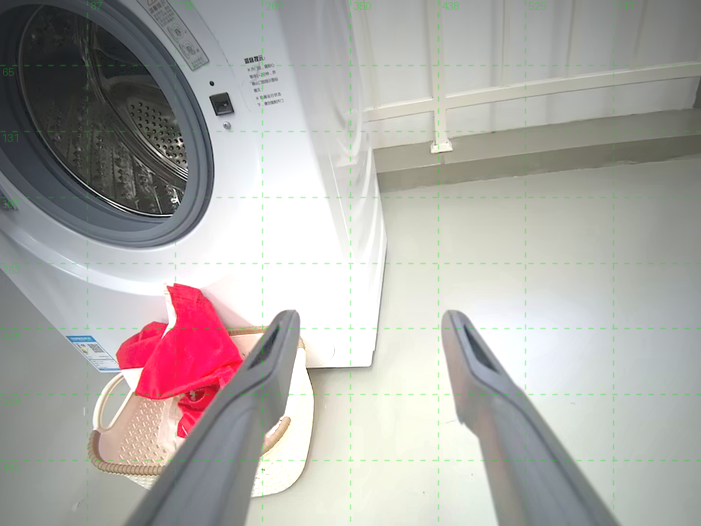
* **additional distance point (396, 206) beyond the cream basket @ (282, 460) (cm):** 74.4
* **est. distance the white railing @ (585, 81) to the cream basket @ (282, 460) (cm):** 141.0
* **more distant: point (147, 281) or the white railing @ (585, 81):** white railing @ (585, 81)
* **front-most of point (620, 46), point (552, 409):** point (552, 409)
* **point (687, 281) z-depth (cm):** 69.0
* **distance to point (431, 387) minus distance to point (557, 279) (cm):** -16.0
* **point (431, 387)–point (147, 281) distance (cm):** 51.6
